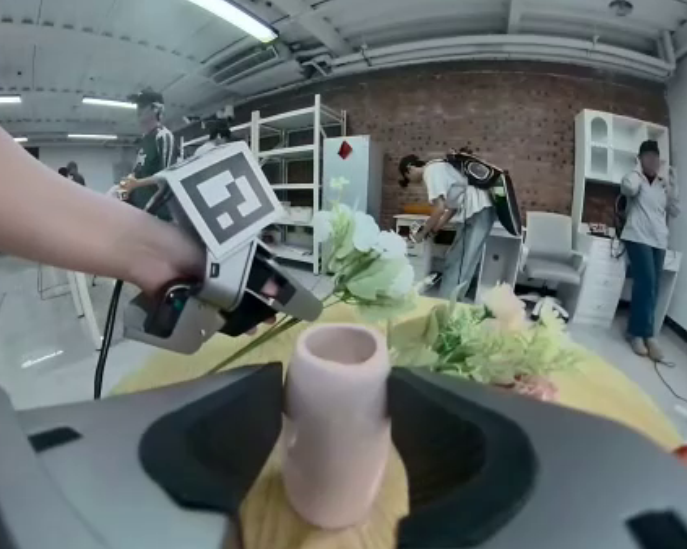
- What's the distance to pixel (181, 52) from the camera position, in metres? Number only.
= 2.10
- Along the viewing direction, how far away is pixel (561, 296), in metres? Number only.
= 1.96
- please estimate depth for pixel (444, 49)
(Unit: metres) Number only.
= 1.78
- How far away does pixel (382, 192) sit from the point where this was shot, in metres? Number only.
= 2.82
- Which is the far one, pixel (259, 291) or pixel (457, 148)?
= pixel (457, 148)
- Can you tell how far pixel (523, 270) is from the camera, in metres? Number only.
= 1.88
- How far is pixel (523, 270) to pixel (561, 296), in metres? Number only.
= 0.62
